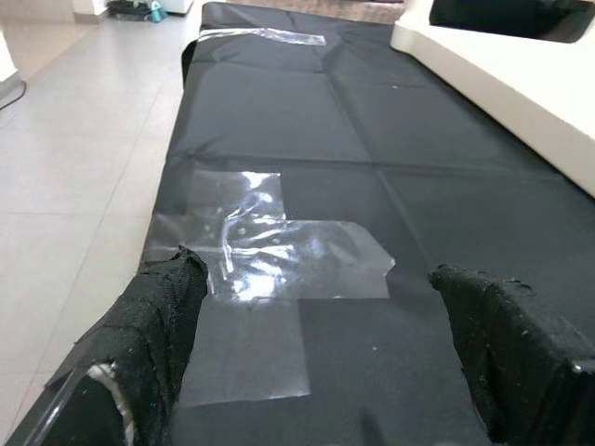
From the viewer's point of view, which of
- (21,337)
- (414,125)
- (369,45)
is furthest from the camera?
(21,337)

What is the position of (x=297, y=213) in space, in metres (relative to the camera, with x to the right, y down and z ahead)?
(-0.002, -0.007, 0.262)

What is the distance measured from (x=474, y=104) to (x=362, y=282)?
36.0 centimetres

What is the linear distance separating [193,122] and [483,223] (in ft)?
0.846

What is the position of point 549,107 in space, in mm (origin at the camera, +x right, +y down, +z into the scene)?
(253, -118, 379)

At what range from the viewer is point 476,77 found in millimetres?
466

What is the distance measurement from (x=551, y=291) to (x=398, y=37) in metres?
0.512

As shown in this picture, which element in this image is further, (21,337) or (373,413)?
(21,337)

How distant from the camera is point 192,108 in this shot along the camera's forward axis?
36.2 centimetres

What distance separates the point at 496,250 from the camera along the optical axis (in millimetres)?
254

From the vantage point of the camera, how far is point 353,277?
22.2 centimetres

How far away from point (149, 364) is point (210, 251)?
0.159 m

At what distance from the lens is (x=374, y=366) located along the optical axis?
0.590ft

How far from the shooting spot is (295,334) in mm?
188

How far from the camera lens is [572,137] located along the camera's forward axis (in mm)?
355

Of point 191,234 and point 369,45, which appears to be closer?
point 191,234

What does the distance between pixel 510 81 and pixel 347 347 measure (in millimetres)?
401

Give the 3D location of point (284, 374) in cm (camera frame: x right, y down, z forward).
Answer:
(-0.7, 6.9, 17.1)

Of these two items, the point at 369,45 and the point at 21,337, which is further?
the point at 21,337

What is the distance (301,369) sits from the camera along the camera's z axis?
174 mm

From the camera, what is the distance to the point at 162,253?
0.707ft

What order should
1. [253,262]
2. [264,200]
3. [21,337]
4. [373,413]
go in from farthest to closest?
[21,337], [264,200], [253,262], [373,413]

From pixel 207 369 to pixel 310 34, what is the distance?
1.918 feet
